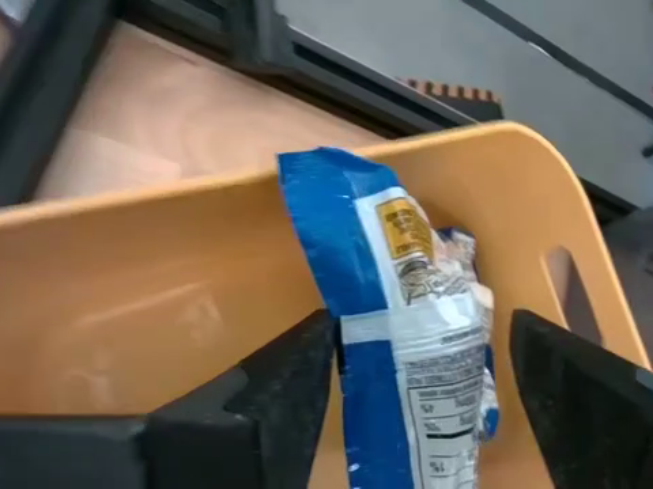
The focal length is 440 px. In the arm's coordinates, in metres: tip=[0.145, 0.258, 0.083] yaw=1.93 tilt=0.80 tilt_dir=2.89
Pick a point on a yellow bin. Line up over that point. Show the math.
Yellow bin: at (117, 292)
Spot straight below the gripper: (420, 326)
Gap right in the picture: about -0.067 m
Gap up in the picture: about 0.015 m
Picture right, in the arm's axes = (cos(yaw), sin(yaw)) = (cos(1.93), sin(1.93)) = (-0.352, 0.936)
Picture up, in the arm's axes = (-sin(yaw), cos(yaw)) = (-0.936, -0.352)
Move = gap right * picture right + gap up * picture up = -0.067 * (-0.352, 0.936) + 0.015 * (-0.936, -0.352) = (0.010, -0.068) m
Goal = tip + move = (0.145, 0.258) + (0.010, -0.068) = (0.155, 0.190) m
Length of the move = sqrt(0.010^2 + (-0.068)^2) = 0.069 m
Already lined up (within 0.02 m)? 0.069 >= 0.02, so no
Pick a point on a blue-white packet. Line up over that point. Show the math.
Blue-white packet: at (392, 280)
Spot straight below the gripper: (420, 326)
Gap right in the picture: about -0.014 m
Gap up in the picture: about 0.007 m
Picture right, in the arm's axes = (cos(yaw), sin(yaw)) = (cos(1.93), sin(1.93)) = (-0.352, 0.936)
Picture up, in the arm's axes = (-sin(yaw), cos(yaw)) = (-0.936, -0.352)
Move = gap right * picture right + gap up * picture up = -0.014 * (-0.352, 0.936) + 0.007 * (-0.936, -0.352) = (-0.002, -0.016) m
Goal = tip + move = (0.145, 0.258) + (-0.002, -0.016) = (0.143, 0.242) m
Length of the move = sqrt((-0.002)^2 + (-0.016)^2) = 0.016 m
Already lined up (within 0.02 m)? 0.016 < 0.02, so yes
